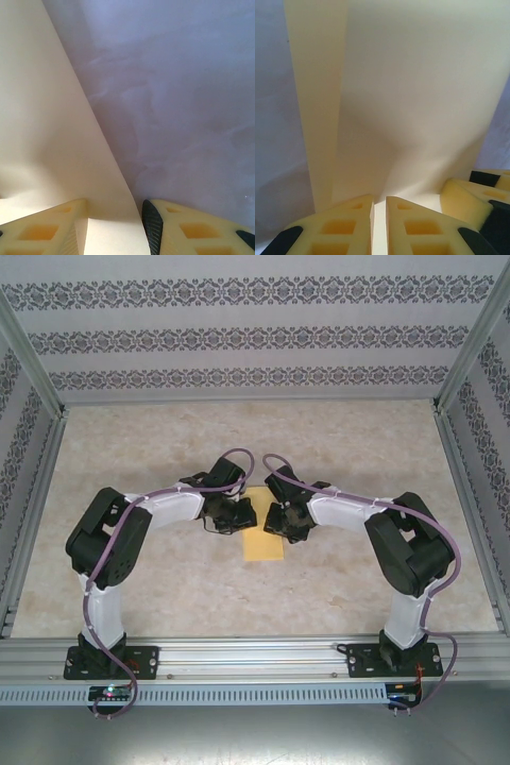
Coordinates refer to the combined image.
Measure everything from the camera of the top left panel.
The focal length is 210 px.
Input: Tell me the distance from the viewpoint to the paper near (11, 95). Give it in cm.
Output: Depth: 9.0 centimetres.
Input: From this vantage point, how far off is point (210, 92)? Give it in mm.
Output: Approximately 73 millimetres.
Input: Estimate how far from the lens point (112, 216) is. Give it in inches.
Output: The depth is 3.8 inches.
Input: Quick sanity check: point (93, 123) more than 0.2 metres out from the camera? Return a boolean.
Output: False
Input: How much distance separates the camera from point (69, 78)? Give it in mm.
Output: Around 84 millimetres.
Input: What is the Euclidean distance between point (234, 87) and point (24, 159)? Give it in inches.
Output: Somewhere around 3.7 inches.
